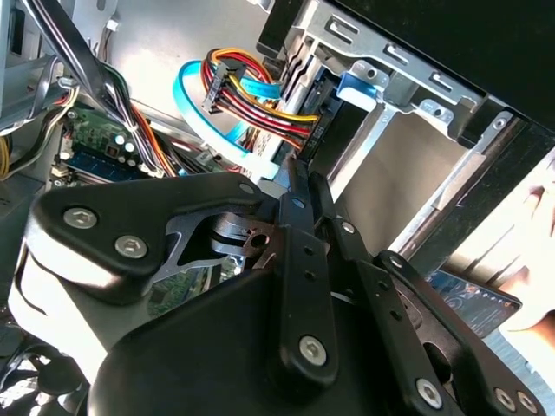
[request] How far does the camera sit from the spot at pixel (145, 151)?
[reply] The camera sees the spot at pixel (145, 151) at a depth of 0.252 m.
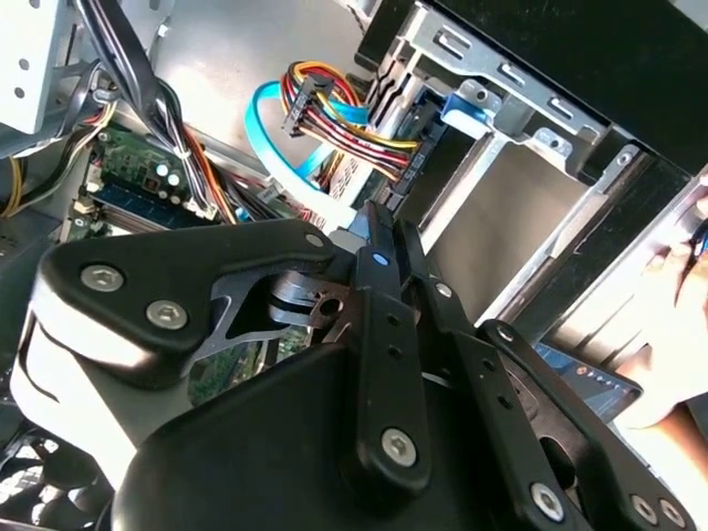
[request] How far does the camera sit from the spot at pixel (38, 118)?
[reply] The camera sees the spot at pixel (38, 118) at a depth of 0.153 m.
